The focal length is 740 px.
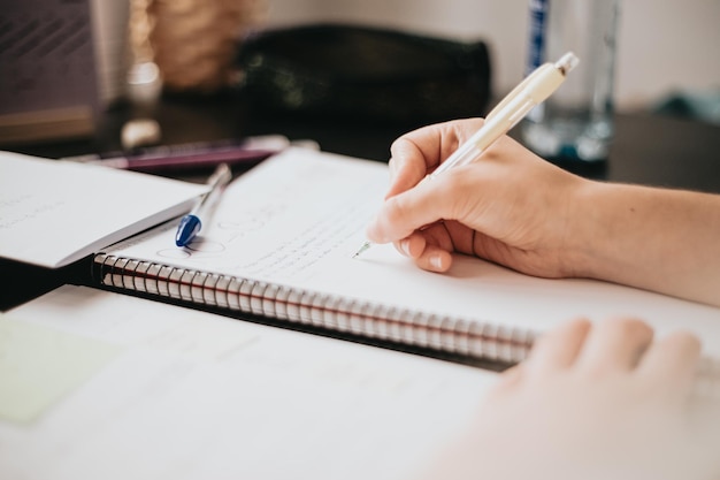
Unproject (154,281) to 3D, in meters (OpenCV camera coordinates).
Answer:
(-0.14, 0.03, 0.51)

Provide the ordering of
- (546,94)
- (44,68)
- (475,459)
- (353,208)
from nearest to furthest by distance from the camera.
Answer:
1. (475,459)
2. (546,94)
3. (353,208)
4. (44,68)

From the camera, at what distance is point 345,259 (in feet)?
1.79

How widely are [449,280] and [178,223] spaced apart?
227 mm

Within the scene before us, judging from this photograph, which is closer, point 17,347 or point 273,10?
point 17,347

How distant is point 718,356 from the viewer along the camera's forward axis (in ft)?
1.44

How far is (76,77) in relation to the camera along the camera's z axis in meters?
0.92

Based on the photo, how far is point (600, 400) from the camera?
388 millimetres

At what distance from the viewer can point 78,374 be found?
433 mm

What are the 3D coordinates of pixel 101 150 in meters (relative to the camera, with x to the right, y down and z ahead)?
(-0.30, -0.10, 0.87)

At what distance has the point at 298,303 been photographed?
1.58 feet

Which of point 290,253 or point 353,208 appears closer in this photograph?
point 290,253

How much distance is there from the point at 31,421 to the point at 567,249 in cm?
37

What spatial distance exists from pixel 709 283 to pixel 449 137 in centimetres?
23

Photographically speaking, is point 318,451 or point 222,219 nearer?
point 318,451

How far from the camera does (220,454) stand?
0.38m

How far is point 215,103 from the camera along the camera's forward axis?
1098 mm

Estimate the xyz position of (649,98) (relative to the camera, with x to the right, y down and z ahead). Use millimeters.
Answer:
(547, -268, 1408)

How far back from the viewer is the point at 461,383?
17.2 inches

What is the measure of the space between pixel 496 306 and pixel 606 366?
3.7 inches

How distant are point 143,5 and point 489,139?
2.31 ft

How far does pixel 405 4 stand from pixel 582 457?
1.27 m

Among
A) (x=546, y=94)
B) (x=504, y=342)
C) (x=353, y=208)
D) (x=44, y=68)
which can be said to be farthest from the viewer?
(x=44, y=68)
